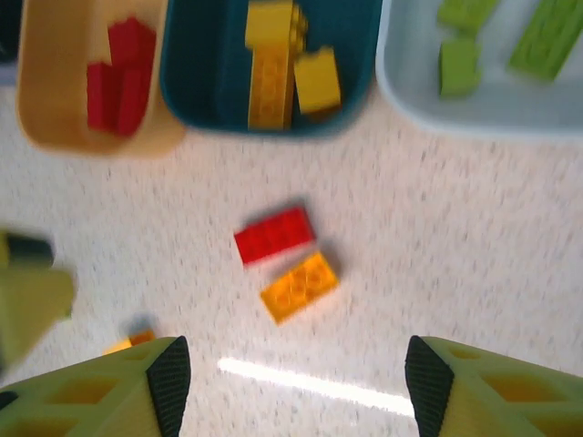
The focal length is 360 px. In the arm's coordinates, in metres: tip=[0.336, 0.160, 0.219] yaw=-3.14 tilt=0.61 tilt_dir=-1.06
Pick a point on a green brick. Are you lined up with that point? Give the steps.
Green brick: pixel (466, 15)
Going straight down, the gripper lands at: (378, 280)
Gap right in the image ≈ 0.067 m
Gap up in the image ≈ 0.185 m
Image right, in the arm's axes = (cos(yaw), sin(yaw)) = (cos(-3.14), sin(-3.14)) = (-1.000, -0.002)
Image up, in the arm's axes = (-sin(yaw), cos(yaw)) = (0.002, -1.000)
Move = gap right * image right + gap up * image up = 0.067 * (-1.000, -0.002) + 0.185 * (0.002, -1.000) = (-0.067, -0.185) m
Target = tip + move = (0.336, 0.160) + (-0.067, -0.185) = (0.269, -0.025) m
Length of the move = sqrt((-0.067)^2 + (-0.185)^2) = 0.197 m
Lined up (within 0.02 m)? 0.197 >= 0.02, so no
